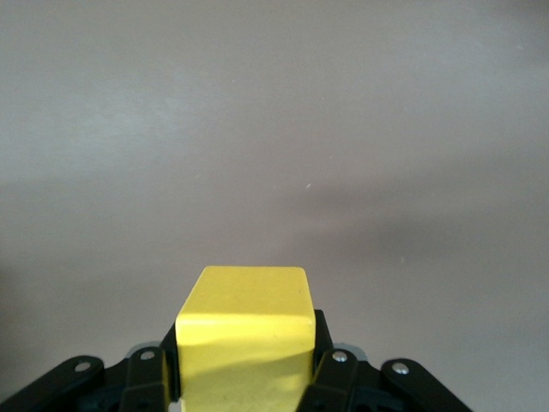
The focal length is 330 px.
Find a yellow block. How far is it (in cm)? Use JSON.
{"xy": [244, 324], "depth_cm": 11.8}
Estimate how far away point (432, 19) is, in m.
0.363
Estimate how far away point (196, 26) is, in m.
0.359
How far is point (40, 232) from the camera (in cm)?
39.7
